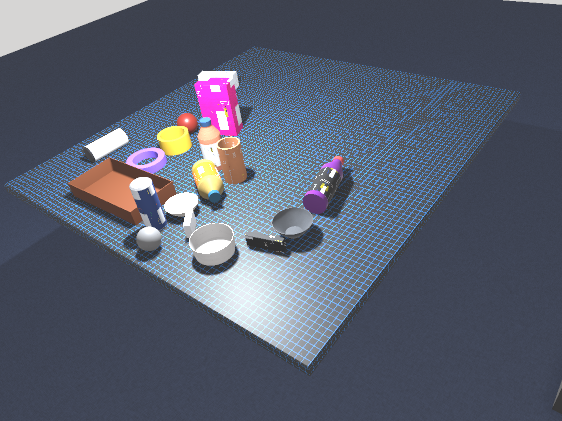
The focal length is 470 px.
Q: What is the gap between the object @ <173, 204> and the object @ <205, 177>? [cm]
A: 1.0 cm.
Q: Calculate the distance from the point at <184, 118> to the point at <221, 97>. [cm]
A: 15.7 cm.
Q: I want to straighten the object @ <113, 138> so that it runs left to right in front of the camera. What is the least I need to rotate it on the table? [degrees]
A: 50 degrees.
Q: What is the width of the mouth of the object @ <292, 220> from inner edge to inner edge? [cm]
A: 9.3 cm.
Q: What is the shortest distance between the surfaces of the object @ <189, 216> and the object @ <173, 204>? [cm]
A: 0.8 cm.
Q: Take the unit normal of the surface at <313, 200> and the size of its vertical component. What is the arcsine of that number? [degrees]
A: 1 degree.
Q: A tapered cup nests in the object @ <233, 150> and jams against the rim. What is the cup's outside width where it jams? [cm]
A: 5.6 cm.
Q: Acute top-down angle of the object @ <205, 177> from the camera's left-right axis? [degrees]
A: 71 degrees.
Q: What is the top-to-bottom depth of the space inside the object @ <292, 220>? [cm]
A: 3.6 cm.
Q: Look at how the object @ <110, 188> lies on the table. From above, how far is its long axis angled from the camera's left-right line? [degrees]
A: 36 degrees.
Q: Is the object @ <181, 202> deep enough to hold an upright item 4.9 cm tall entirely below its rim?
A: No.
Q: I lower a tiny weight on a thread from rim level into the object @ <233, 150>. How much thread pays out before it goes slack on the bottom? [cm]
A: 10.9 cm.
